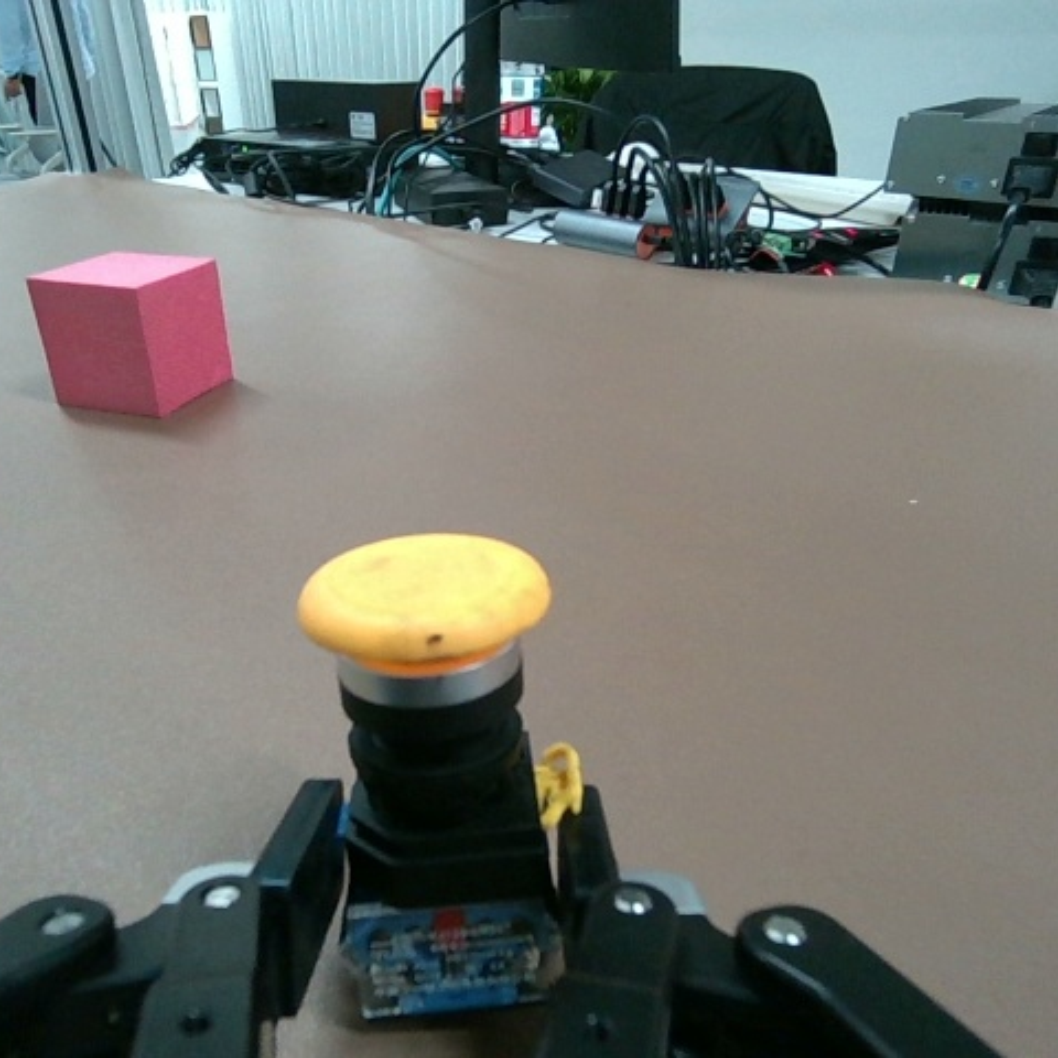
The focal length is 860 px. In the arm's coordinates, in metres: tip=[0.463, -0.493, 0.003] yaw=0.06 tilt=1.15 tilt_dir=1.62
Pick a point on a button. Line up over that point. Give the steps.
Button: at (424, 609)
Spot straight below the gripper: (449, 861)
Error right in the picture ≈ -0.002 m
Error up in the picture ≈ -0.011 m (as if seen from straight overhead; perspective puts the point's pixel above the landing spot)
Picture right, in the arm's axes = (cos(yaw), sin(yaw)) = (cos(0.06), sin(0.06)) = (0.998, 0.060)
Picture up, in the arm's axes = (-sin(yaw), cos(yaw)) = (-0.060, 0.998)
Move = error right * picture right + error up * picture up = -0.002 * (0.998, 0.060) + (-0.011) * (-0.060, 0.998) = (-0.001, -0.011) m
New position = tip + move = (0.463, -0.493) + (-0.001, -0.011) = (0.462, -0.504) m
Distance to move = sqrt((-0.001)^2 + (-0.011)^2) = 0.011 m
Lined up before the move (within 0.02 m)? 0.011 < 0.02, so yes
